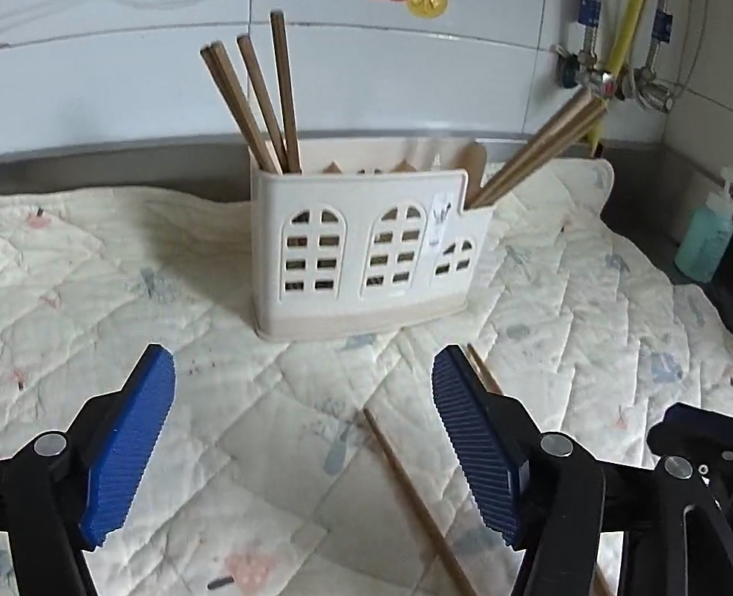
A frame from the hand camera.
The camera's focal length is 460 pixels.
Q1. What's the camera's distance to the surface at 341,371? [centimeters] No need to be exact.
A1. It's roughly 34 cm from the lens.

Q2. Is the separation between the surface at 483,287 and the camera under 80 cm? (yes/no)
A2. Yes

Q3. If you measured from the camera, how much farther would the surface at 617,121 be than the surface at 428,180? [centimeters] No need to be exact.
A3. 25 cm more distance.

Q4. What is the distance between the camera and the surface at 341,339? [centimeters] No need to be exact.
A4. It's about 37 cm away.

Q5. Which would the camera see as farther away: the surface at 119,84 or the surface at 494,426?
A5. The surface at 119,84.

